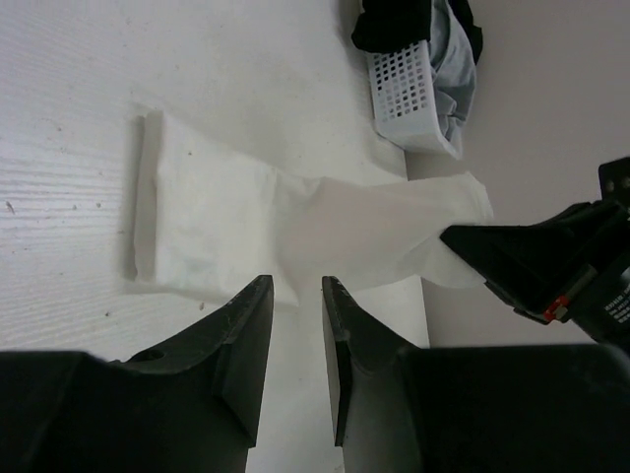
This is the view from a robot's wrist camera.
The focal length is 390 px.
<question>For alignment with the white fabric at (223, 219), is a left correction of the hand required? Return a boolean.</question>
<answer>true</answer>
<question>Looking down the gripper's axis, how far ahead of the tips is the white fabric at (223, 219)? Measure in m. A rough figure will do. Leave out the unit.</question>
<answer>0.13</answer>
